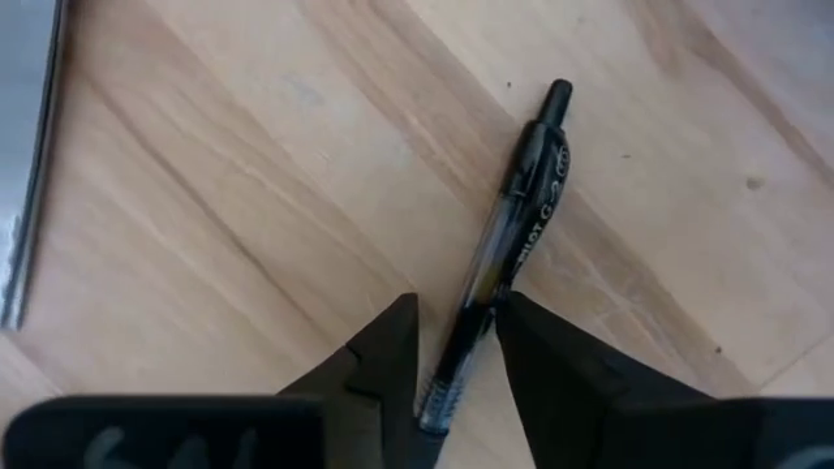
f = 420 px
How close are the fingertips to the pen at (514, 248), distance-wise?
2.1cm
